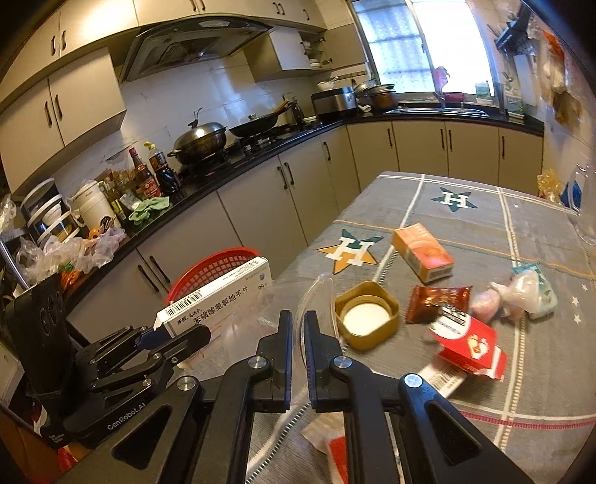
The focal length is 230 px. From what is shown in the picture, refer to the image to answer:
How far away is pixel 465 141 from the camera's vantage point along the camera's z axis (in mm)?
965

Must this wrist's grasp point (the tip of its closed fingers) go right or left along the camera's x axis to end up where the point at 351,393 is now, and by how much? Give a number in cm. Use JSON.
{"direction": "right", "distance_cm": 1.8}

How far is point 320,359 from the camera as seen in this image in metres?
0.085

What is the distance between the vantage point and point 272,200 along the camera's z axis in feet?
3.603

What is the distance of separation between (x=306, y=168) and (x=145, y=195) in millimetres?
861

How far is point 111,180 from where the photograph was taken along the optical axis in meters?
0.733

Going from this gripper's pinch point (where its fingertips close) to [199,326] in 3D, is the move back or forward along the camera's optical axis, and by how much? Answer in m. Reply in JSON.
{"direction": "forward", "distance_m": 0.031}

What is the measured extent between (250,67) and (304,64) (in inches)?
16.63

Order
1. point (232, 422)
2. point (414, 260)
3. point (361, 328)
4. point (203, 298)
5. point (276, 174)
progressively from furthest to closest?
point (276, 174) → point (414, 260) → point (361, 328) → point (203, 298) → point (232, 422)

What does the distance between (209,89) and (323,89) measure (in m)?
0.831

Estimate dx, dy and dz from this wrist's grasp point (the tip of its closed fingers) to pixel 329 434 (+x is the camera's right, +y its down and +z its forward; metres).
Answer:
(0.031, 0.123, 0.029)

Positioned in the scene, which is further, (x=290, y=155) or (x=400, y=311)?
(x=290, y=155)

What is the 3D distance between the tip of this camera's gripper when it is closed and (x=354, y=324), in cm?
14.3

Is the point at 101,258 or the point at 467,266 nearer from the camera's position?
the point at 467,266

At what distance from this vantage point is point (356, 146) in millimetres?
1507

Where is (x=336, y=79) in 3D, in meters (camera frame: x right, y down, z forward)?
(0.388, -1.629, 1.606)

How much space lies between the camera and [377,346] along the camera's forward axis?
218 millimetres

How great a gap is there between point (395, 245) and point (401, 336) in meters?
0.156

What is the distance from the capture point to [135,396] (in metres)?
0.088

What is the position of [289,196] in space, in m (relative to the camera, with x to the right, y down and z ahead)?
(-0.021, -0.323, 1.181)

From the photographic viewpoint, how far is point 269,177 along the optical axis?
1054 millimetres

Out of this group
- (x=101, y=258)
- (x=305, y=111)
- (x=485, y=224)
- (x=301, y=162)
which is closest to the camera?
(x=485, y=224)

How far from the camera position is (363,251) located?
342 mm

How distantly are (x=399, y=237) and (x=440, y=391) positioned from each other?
230 millimetres

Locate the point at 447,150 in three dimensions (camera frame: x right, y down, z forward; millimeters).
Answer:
(971, -674, 1087)

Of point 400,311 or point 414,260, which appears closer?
point 400,311

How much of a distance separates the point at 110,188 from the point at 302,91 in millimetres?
1856
